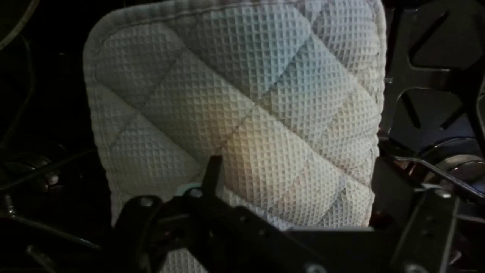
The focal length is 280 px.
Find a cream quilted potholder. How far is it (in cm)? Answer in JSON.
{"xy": [241, 80], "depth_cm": 15.1}
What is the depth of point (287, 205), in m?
0.18
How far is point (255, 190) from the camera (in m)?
0.17
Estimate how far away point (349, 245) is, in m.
0.09
